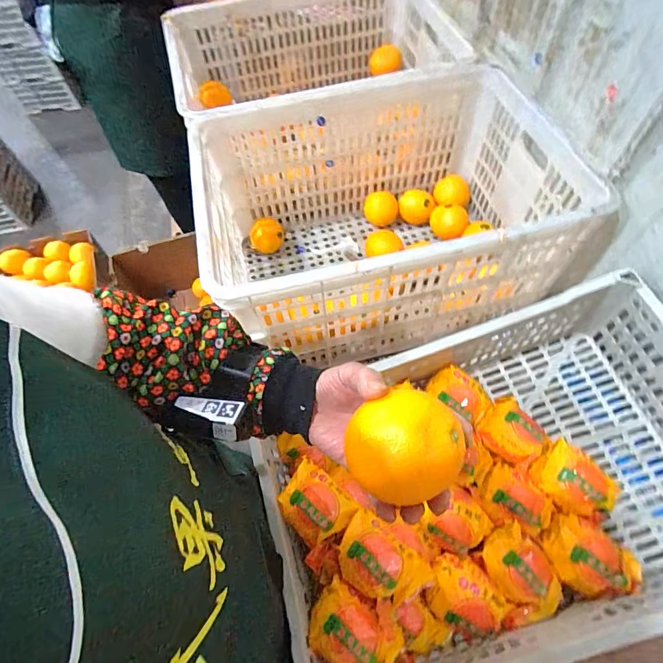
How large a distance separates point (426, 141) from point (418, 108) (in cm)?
8.6

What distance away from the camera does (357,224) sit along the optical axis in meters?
0.946

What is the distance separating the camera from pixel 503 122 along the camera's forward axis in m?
0.749

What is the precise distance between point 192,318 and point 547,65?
2.309 feet

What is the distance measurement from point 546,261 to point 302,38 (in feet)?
2.895

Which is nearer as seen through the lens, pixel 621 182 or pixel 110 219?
pixel 621 182

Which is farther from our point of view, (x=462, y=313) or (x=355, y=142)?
(x=355, y=142)

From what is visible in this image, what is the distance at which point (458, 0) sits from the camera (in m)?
0.789

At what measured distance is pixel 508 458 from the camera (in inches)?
21.62

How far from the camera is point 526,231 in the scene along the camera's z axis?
519 mm

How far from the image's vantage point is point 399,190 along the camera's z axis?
3.095 ft

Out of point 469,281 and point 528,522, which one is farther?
point 469,281

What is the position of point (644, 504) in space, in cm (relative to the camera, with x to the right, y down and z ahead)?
(44.7, 24.8, 54.2)

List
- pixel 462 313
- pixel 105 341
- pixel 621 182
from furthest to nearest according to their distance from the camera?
pixel 462 313, pixel 621 182, pixel 105 341

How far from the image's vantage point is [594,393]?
0.617 metres

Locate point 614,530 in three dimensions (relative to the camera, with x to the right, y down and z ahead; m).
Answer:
(0.399, 0.281, 0.535)

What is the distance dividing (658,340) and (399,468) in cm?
48.5

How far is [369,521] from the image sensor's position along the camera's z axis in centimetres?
48.5

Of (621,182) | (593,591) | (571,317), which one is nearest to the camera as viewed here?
(593,591)

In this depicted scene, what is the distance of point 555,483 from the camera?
508mm

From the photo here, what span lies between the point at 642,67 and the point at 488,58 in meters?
0.318

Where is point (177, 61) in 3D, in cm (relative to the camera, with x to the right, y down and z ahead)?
(-39.2, -68.7, 96.5)

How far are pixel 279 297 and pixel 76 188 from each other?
2464 millimetres
